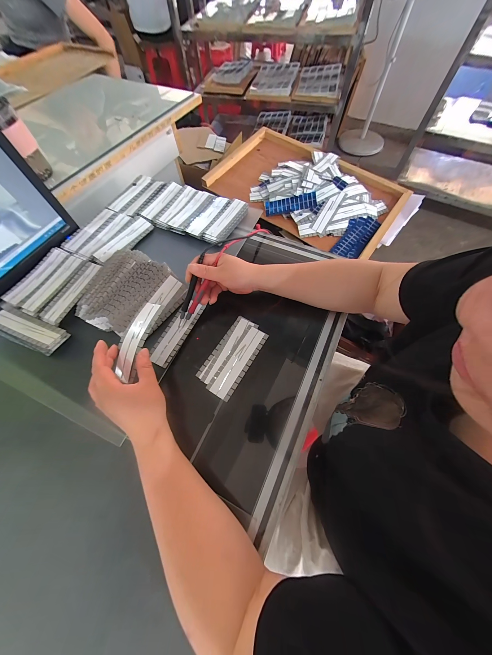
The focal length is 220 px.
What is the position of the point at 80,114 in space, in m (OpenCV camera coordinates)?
(-0.871, -1.125, 1.150)

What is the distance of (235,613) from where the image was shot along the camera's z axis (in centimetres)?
18.0

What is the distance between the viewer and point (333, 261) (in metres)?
0.347

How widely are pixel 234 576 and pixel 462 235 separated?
2.150 meters

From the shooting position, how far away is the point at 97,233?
464 millimetres

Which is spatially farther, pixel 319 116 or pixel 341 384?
pixel 319 116

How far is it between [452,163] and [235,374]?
2.819 metres

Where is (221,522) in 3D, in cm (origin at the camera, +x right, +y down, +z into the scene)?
(-2.6, 20.6, 23.1)

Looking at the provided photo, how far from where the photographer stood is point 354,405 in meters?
0.304

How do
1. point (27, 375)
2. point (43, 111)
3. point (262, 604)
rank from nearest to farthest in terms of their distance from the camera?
point (262, 604) → point (27, 375) → point (43, 111)

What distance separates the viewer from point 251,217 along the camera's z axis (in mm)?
496

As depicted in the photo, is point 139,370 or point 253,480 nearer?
point 139,370

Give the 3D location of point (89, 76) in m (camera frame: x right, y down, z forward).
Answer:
(-0.686, -1.097, 0.956)

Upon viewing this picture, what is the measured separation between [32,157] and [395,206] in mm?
826

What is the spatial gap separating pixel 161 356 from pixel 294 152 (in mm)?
718

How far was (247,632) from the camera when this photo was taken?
6.87 inches

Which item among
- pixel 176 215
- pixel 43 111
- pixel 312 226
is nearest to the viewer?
pixel 176 215

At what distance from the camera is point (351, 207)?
1.794 feet

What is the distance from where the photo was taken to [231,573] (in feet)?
0.654

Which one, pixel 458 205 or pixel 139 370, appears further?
pixel 458 205

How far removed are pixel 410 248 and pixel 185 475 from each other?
191.9cm

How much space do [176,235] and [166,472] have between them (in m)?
0.433

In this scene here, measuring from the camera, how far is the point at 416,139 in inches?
54.35
